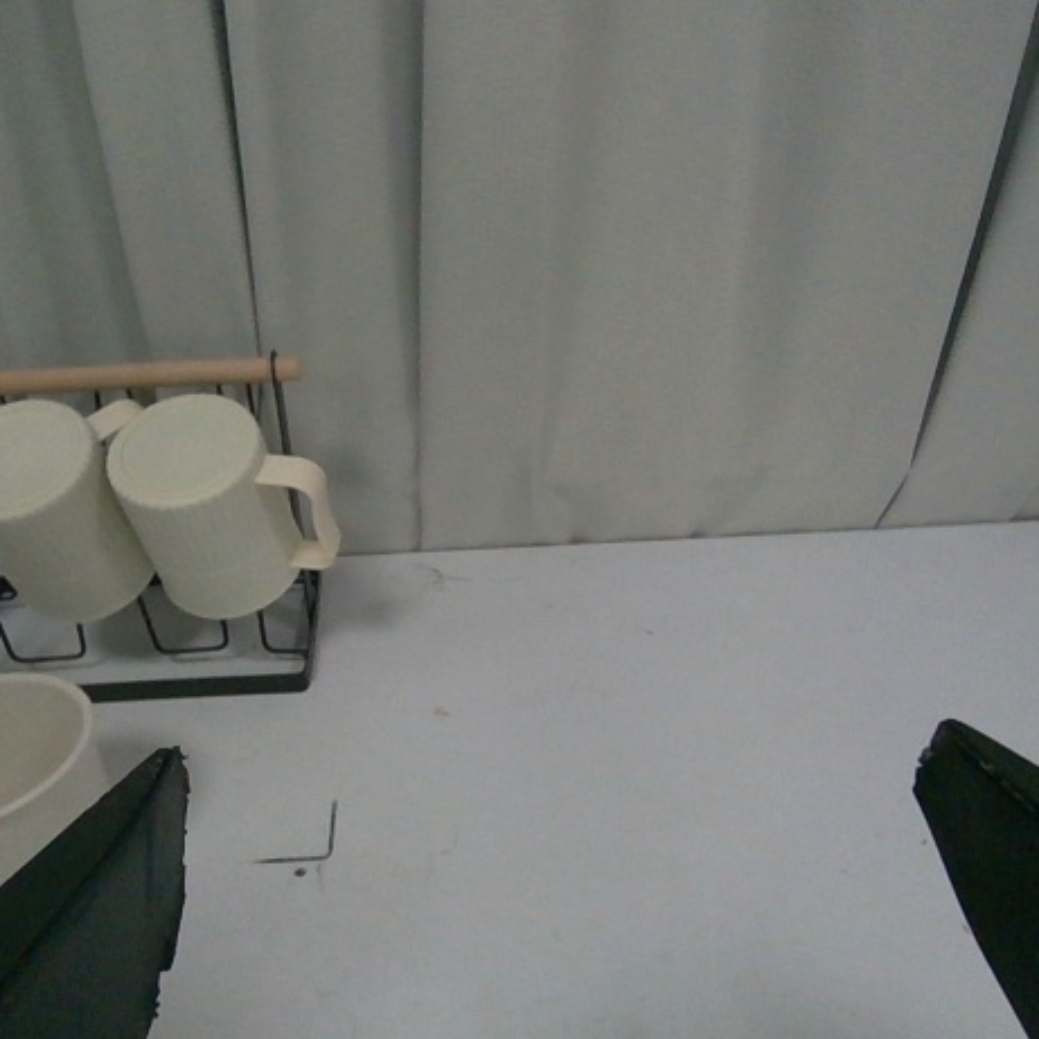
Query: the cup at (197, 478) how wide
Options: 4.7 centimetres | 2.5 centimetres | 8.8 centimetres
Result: 8.8 centimetres
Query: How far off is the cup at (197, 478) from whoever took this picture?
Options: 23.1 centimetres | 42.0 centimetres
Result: 42.0 centimetres
